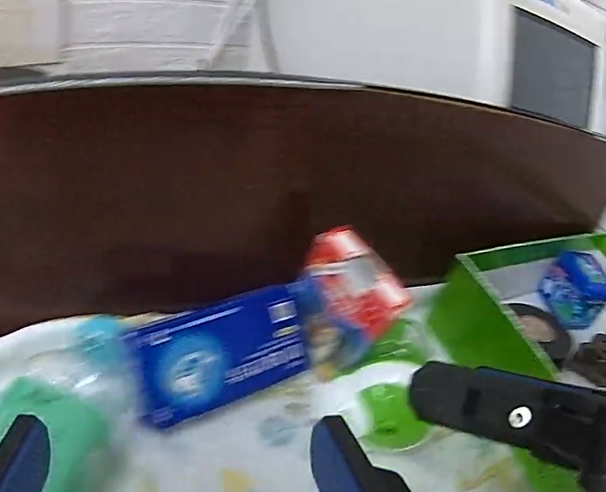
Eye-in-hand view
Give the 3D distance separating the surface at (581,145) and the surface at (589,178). 2.0 inches
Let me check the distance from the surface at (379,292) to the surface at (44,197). 6.7 inches
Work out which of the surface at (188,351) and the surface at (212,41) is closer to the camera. The surface at (188,351)
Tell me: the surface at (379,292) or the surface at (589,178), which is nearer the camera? The surface at (379,292)
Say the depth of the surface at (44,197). 8.3 inches
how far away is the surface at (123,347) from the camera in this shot 9.1 inches
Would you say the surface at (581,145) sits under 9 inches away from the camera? No
